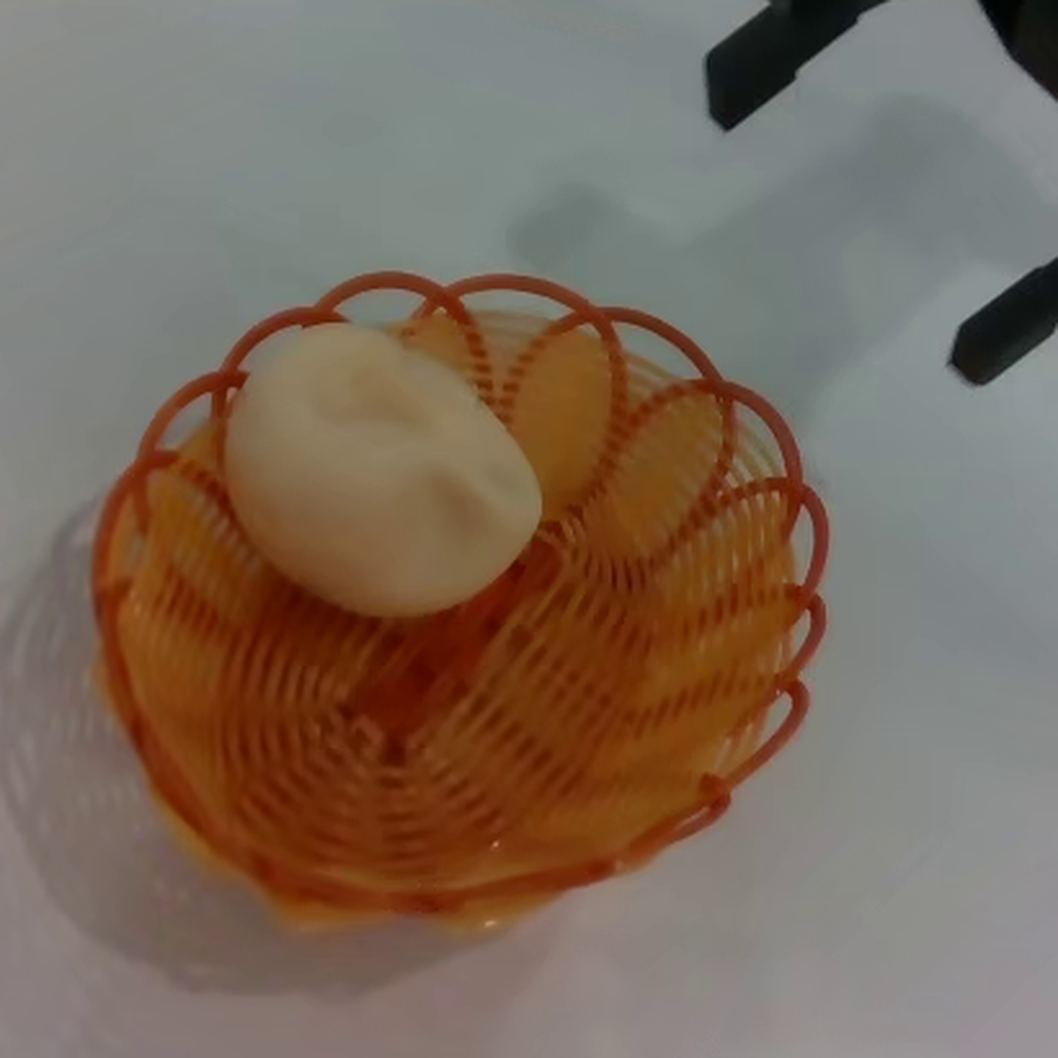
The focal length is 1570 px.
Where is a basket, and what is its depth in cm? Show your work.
Position in the image: (752, 615)
Endpoints: (93, 591), (821, 603)
Size in the image = √((821 - 93)² + (603 - 591)²) = 728 px
Actual size ≈ 14.9 cm
Depth = focal length · actual size / size in the image = 1570 · 14.9 / 728 = 32.1 cm
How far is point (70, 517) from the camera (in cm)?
34.5
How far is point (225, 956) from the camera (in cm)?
28.9
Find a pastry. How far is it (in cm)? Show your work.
Position in the image: (383, 476)
Endpoints: (236, 391), (515, 559)
Size in the image = √((515 - 236)² + (559 - 391)²) = 326 px
Actual size ≈ 6.7 cm
Depth = focal length · actual size / size in the image = 1570 · 6.7 / 326 = 32.3 cm
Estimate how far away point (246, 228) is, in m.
0.429
